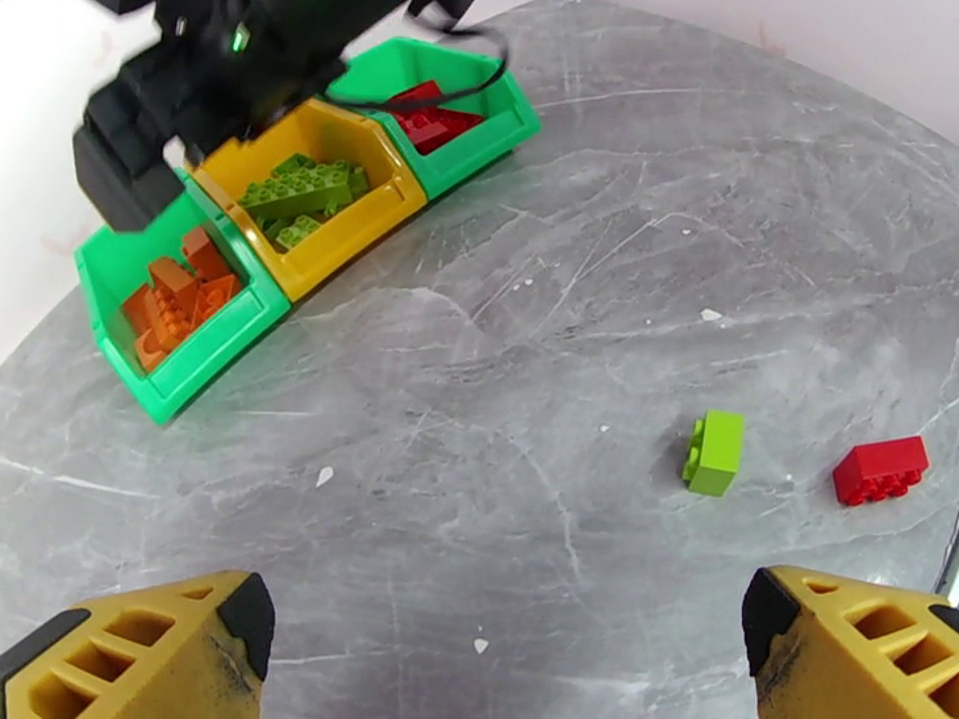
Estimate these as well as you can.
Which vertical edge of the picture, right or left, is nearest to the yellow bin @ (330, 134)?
left
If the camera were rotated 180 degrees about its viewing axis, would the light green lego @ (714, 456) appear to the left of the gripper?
yes
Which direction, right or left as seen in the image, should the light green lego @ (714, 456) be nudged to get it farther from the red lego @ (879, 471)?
left
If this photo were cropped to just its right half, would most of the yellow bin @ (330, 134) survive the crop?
no
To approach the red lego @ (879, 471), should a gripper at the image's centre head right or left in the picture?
right
